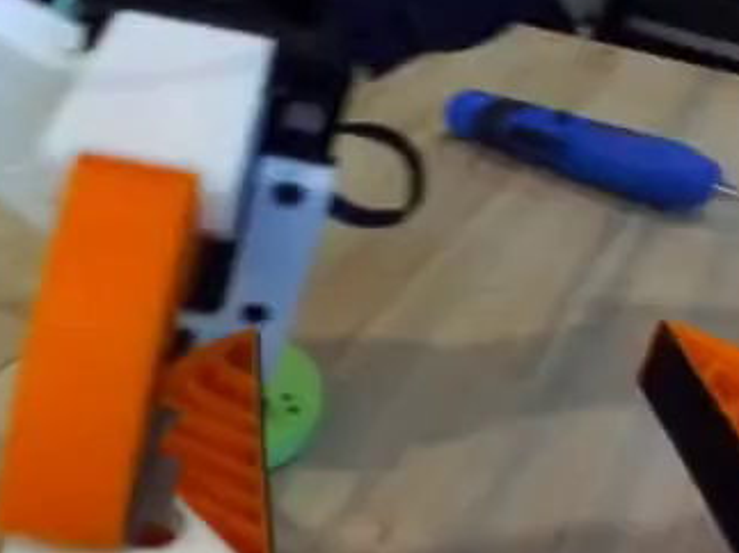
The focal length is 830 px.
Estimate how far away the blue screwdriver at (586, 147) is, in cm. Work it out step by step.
True span ~ 22.3 cm
Endpoints: (451, 103), (738, 198)
Span in the image = sqrt((738 - 451)**2 + (198 - 103)**2) = 302 px
Distance from the camera = focal length * true span / span in the image = 830 * 22.3 / 302 = 61.3 cm
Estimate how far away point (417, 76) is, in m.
0.777
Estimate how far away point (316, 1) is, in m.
0.259
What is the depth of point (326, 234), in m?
0.549
